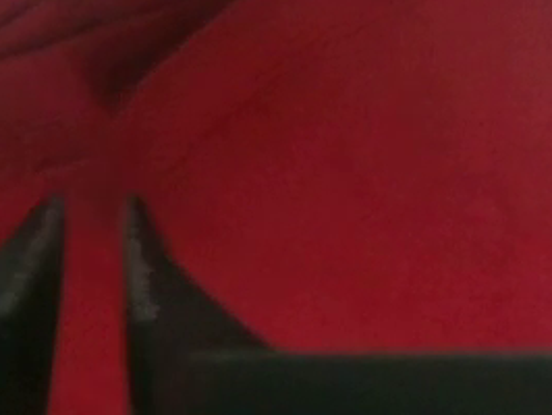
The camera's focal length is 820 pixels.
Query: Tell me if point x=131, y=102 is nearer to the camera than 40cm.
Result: yes
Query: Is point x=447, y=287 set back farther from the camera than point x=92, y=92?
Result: yes
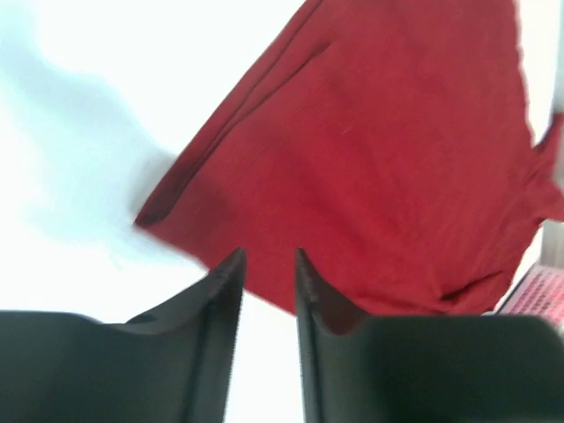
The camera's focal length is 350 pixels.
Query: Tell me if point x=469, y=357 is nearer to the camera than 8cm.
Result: yes
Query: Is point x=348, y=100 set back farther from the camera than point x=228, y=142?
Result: yes
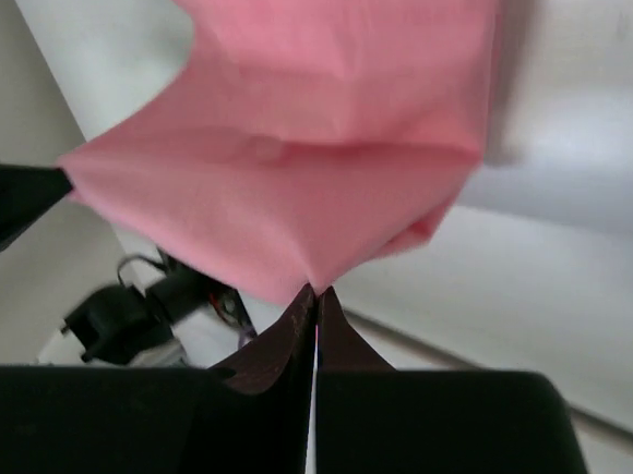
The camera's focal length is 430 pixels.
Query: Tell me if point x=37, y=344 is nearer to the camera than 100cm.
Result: yes
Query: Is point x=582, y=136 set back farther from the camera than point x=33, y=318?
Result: no
